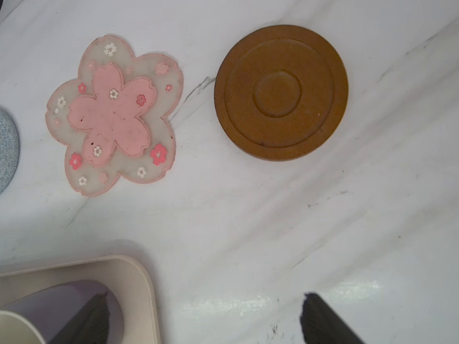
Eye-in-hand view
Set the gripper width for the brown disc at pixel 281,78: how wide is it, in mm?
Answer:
About 108 mm.
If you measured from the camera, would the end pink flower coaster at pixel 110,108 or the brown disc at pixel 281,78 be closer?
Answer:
The brown disc.
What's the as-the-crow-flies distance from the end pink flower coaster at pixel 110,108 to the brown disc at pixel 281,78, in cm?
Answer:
About 16.8 cm.
